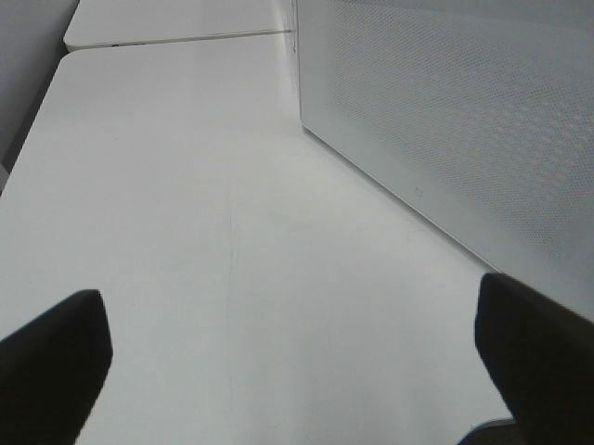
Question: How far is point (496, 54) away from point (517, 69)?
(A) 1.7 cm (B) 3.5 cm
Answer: (A)

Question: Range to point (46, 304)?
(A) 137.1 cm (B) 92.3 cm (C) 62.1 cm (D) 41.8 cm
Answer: (D)

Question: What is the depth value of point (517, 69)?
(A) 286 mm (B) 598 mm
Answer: (A)

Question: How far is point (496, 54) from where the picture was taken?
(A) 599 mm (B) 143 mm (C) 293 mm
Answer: (C)

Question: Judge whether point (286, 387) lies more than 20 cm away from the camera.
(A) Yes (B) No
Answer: (A)

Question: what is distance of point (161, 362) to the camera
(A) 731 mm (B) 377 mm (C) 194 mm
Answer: (B)

